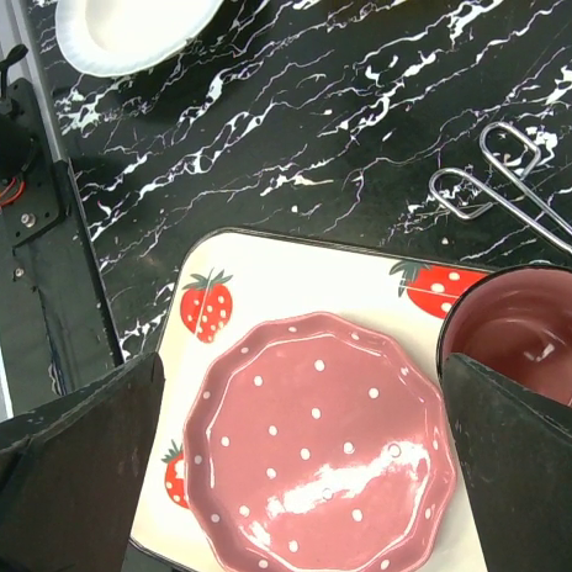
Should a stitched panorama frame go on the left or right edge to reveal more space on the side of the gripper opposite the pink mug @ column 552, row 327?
Left
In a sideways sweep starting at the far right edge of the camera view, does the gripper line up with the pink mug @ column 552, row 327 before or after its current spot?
Before
